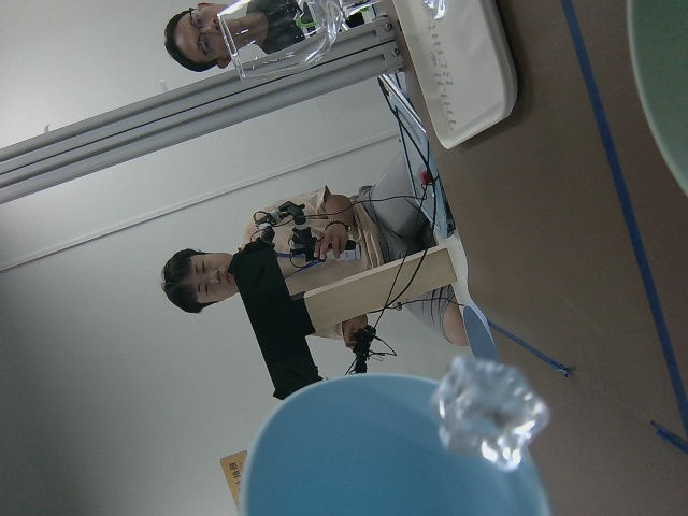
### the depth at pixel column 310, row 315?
roughly 1.301 m

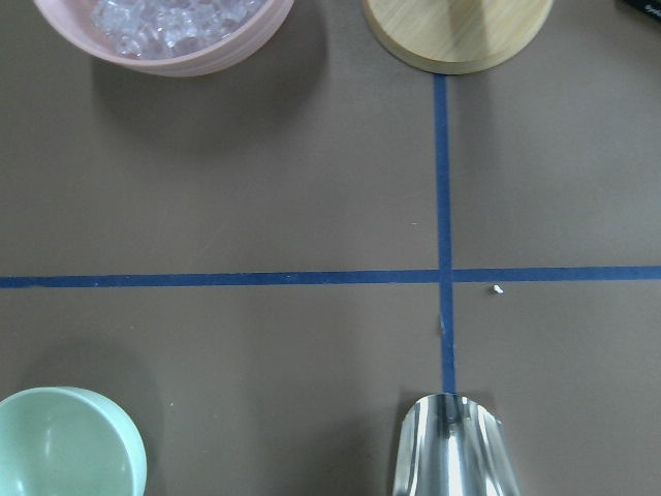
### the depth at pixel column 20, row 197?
roughly 0.413 m

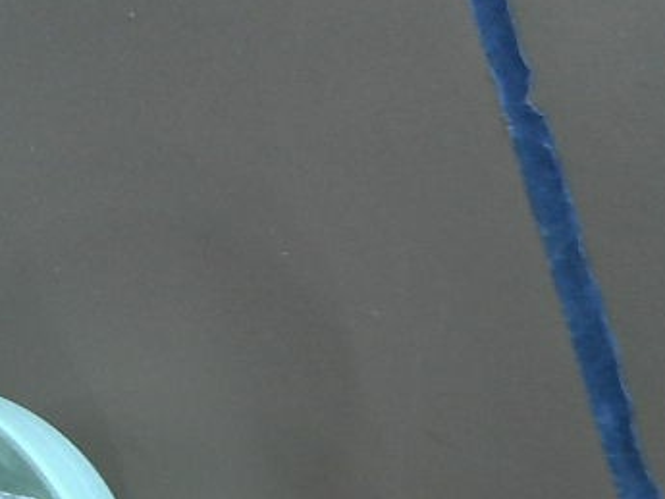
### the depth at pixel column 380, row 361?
roughly 0.246 m

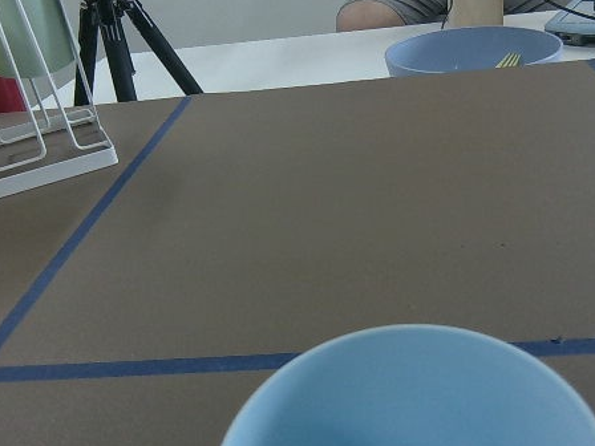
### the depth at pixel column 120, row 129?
roughly 0.582 m

